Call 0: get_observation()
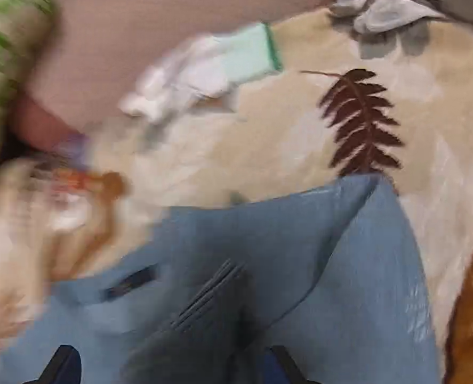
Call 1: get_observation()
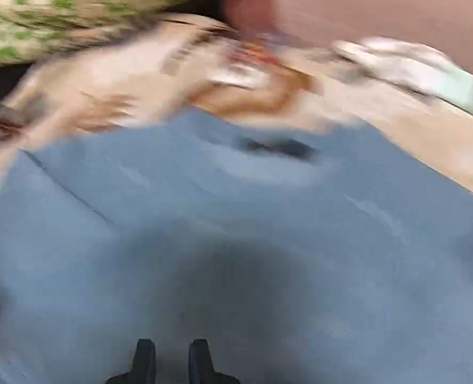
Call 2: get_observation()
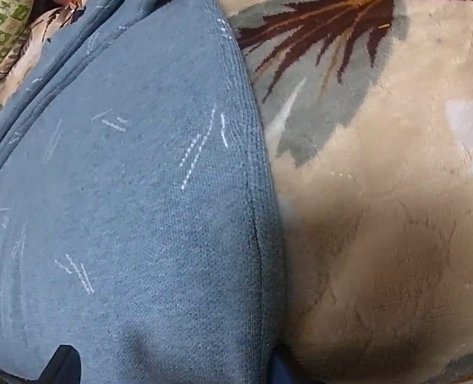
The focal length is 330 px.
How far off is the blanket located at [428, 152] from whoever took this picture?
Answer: 0.10 meters
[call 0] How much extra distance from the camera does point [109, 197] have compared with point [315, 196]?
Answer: 0.08 meters
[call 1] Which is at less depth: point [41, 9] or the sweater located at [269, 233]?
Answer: the sweater located at [269, 233]
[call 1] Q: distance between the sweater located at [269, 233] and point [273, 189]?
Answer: 0.04 meters
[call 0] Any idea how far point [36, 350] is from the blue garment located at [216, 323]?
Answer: 0.20 meters
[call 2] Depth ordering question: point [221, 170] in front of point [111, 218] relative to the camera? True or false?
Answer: true
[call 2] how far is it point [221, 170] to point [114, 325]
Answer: 0.09 meters
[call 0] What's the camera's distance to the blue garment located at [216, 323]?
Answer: 0.18 meters
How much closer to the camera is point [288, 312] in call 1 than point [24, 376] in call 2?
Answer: 0.05 meters
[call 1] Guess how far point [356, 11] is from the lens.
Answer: 0.36 meters
